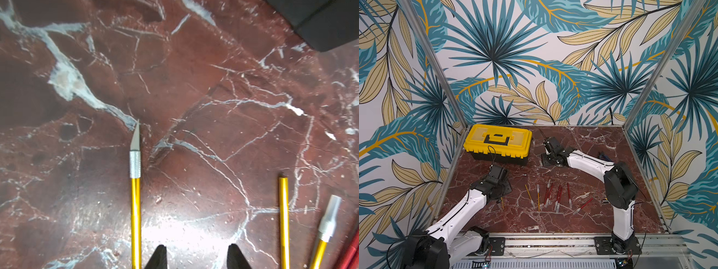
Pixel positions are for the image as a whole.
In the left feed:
Is the uncapped yellow knife near <135, 212> on the left or right of the gripper as seen in the photo? Left.
In the approach direction, what's the distance between the fingertips and the uncapped yellow knife near <135, 212>? 4.6 cm.
